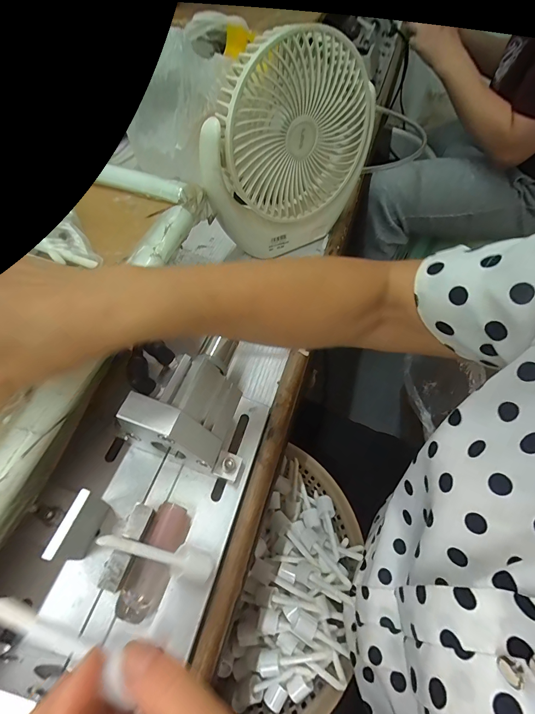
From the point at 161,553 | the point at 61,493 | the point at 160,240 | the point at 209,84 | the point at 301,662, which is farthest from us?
the point at 209,84

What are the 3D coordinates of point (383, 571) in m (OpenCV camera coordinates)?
(0.093, 0.172, 0.270)

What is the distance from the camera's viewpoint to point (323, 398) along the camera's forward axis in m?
1.007

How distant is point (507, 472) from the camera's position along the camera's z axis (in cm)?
17.3

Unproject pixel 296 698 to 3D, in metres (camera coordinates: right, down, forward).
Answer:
(0.029, 0.348, 0.345)

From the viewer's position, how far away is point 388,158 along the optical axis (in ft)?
3.367

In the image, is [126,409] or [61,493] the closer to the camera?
[126,409]

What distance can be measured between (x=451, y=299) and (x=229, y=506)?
0.218m

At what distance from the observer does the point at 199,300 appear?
0.618 ft

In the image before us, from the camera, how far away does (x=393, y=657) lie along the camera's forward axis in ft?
0.804

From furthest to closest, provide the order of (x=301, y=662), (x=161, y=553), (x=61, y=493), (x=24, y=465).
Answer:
(x=301, y=662) > (x=61, y=493) > (x=161, y=553) > (x=24, y=465)

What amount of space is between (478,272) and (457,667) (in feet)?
0.660

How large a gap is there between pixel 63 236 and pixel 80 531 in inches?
8.62

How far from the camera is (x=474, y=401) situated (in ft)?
0.669

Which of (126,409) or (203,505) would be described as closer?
(126,409)

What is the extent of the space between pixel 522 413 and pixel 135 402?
9.03 inches

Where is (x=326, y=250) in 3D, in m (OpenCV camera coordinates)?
(0.079, -0.142, 0.451)

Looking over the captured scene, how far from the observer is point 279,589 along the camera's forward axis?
382 millimetres

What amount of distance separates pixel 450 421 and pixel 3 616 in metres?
0.248

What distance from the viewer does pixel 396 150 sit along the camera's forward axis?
0.955 m

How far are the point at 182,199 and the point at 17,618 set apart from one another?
0.322m

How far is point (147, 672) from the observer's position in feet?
0.454

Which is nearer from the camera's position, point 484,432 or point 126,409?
point 484,432
